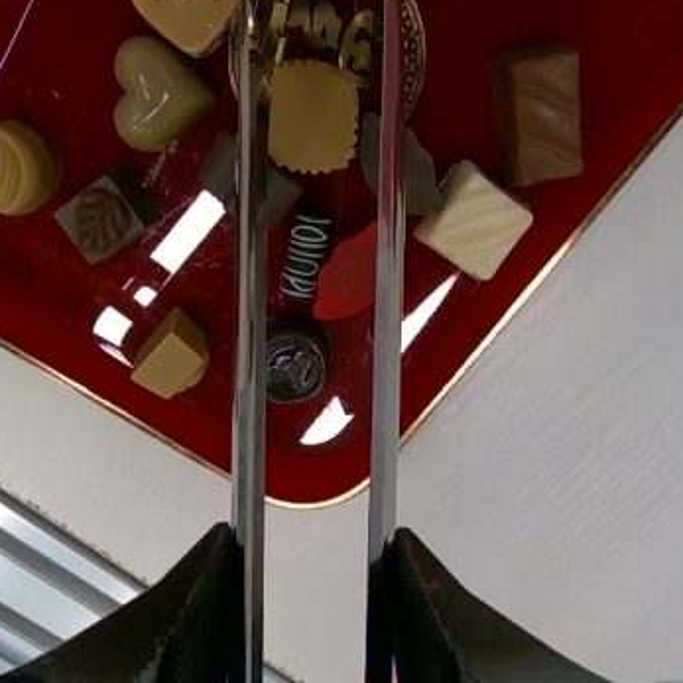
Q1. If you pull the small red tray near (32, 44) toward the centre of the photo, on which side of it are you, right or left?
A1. right

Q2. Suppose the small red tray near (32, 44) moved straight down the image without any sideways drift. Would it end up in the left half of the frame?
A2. yes

